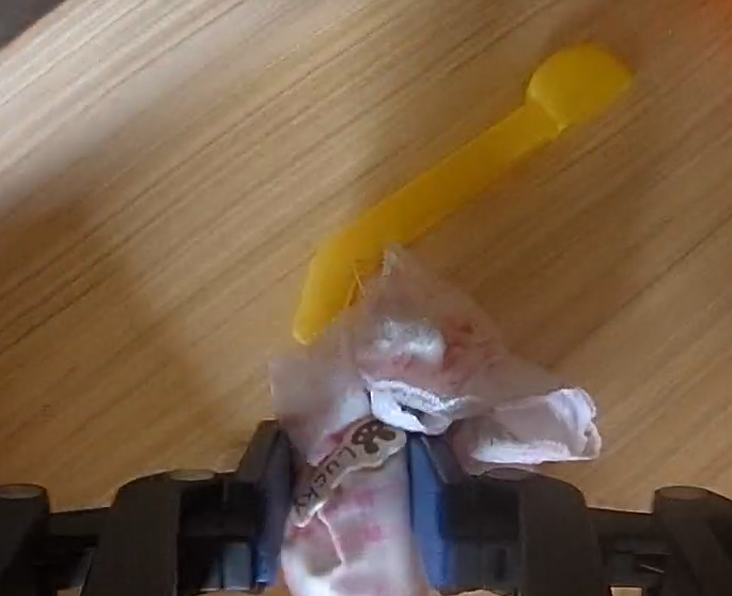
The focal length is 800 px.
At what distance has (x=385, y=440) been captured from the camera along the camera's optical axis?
0.128 metres

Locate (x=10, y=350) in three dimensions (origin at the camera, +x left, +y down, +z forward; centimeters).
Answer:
(8.1, 1.3, 16.9)

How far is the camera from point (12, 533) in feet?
0.271

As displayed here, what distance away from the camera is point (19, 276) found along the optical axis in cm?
17.0

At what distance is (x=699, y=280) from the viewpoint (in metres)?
0.167

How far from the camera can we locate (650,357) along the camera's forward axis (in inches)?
6.53

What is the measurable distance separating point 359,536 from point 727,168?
0.115 metres

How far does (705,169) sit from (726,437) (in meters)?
0.060

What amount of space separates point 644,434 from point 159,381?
10.5 cm

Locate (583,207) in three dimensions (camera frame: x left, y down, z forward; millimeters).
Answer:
(-48, -19, 170)

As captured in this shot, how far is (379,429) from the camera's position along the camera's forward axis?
0.128 m

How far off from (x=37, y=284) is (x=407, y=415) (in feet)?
0.307

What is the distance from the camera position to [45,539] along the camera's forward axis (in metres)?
0.088

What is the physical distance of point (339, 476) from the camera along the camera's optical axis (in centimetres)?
12.9

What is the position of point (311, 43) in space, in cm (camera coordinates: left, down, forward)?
(1.2, -5.8, 17.5)

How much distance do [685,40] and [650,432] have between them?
0.300ft

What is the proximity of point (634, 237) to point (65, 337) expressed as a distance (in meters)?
0.127

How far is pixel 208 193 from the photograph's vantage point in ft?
0.558
